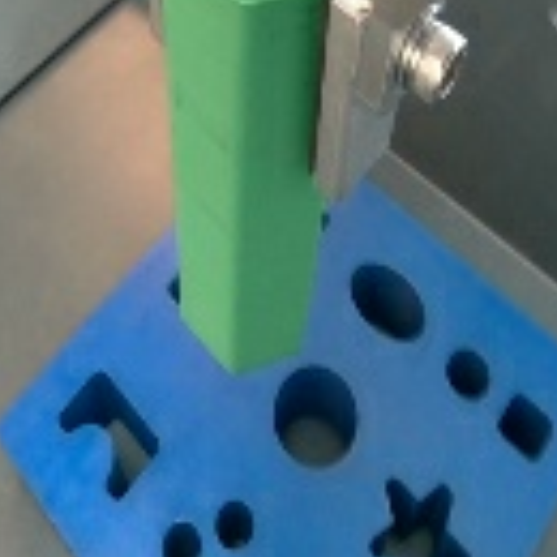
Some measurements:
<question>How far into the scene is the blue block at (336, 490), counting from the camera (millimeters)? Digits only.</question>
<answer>342</answer>
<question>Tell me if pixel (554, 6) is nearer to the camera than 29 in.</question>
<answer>yes</answer>
